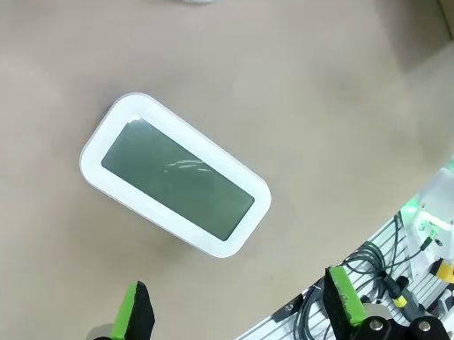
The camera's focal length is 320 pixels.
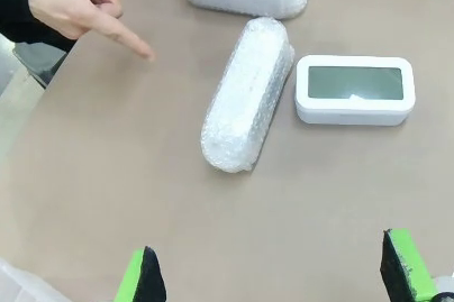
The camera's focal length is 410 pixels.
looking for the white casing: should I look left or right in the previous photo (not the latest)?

Left

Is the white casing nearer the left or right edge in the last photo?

Right

